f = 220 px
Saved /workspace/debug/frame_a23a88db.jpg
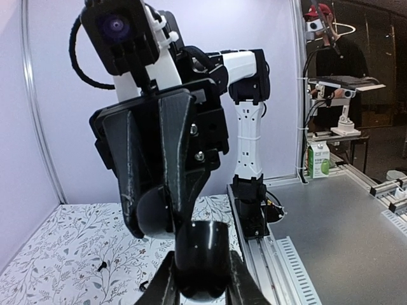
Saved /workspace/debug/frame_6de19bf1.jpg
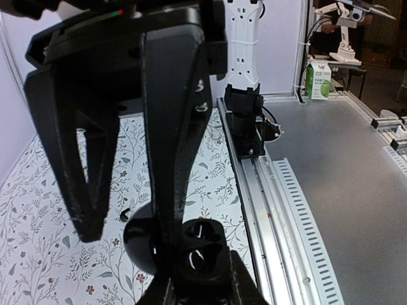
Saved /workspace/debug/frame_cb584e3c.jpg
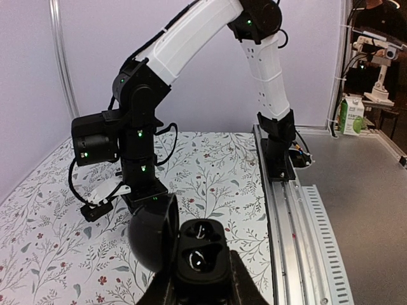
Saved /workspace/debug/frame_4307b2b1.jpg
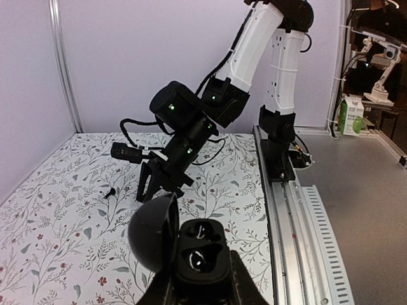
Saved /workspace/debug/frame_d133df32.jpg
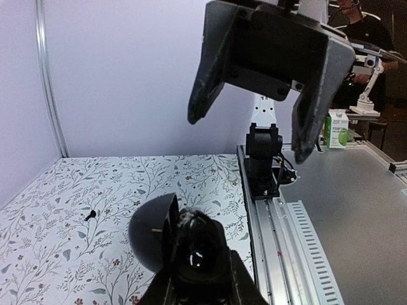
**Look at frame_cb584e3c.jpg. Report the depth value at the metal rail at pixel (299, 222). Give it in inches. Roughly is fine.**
15

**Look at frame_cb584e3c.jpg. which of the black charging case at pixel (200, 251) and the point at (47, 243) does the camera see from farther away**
point at (47, 243)

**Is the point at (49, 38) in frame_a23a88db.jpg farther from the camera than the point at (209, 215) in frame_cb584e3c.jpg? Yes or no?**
yes

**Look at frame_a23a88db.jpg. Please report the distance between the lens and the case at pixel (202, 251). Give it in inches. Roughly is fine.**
3

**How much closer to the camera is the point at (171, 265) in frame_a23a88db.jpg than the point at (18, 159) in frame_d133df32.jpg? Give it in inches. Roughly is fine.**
19

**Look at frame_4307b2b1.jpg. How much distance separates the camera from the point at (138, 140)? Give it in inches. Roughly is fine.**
28

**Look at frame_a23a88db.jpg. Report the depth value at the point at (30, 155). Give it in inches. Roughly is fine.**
27

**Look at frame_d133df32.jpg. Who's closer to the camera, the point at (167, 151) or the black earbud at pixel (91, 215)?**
black earbud at pixel (91, 215)

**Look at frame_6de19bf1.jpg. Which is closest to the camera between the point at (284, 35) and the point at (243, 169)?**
point at (243, 169)

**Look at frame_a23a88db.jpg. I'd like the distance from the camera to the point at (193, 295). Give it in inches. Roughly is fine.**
3

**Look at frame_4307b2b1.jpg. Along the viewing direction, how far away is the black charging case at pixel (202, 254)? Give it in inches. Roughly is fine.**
3

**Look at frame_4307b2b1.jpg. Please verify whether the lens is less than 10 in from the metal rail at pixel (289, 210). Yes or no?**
no

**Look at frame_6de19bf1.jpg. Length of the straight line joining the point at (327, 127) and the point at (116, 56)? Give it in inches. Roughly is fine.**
25

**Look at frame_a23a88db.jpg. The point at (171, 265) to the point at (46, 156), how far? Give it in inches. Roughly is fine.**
37

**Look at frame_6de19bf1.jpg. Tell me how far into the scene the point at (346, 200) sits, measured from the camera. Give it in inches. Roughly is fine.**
15

